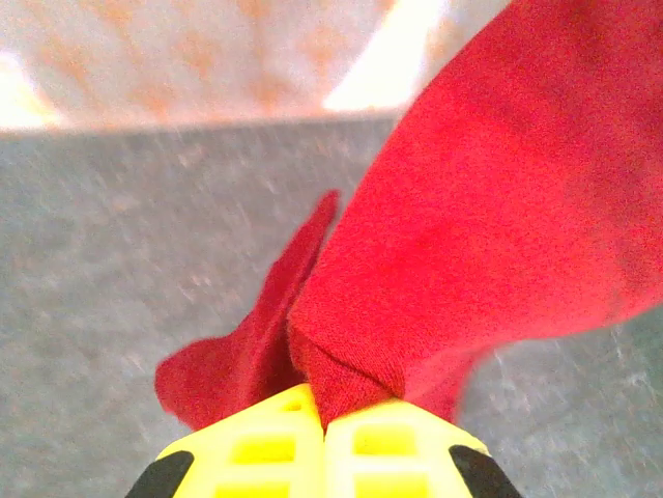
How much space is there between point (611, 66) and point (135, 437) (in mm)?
462

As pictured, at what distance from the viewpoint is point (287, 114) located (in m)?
0.548

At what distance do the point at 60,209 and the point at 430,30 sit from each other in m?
0.482

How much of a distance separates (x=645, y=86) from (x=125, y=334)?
46.4cm

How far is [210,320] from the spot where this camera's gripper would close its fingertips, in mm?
368

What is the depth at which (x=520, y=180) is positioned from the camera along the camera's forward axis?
0.172m

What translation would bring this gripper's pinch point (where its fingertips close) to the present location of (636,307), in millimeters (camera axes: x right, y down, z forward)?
(145, -8, 96)

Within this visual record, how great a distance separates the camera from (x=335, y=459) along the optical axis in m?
0.060

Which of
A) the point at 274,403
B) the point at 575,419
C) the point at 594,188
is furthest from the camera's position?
the point at 575,419

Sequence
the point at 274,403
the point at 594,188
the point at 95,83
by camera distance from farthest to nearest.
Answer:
the point at 95,83
the point at 594,188
the point at 274,403

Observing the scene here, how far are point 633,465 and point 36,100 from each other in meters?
0.770

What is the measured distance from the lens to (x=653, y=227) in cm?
18.6

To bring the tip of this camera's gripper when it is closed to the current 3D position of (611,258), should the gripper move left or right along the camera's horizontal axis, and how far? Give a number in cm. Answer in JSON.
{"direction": "right", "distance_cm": 12.6}

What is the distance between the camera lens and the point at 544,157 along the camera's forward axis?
0.180 metres

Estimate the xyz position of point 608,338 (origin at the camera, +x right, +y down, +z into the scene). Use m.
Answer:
(0.313, 0.098, 0.447)

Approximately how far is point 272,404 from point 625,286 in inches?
7.08

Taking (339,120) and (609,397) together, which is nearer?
(609,397)

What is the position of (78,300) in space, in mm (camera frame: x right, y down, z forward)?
(-270, 55, 439)

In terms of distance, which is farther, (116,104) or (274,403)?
(116,104)

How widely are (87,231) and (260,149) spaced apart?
0.228 metres

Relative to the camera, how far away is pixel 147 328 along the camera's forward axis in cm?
43.1

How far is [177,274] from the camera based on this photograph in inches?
17.92

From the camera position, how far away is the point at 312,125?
0.545m

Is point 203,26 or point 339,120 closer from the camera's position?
point 203,26

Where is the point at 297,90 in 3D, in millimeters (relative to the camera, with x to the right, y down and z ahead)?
(-37, -206, 525)

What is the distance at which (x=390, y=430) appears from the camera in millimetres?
71

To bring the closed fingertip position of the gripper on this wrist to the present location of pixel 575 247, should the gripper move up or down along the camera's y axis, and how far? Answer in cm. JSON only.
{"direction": "up", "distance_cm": 3.6}
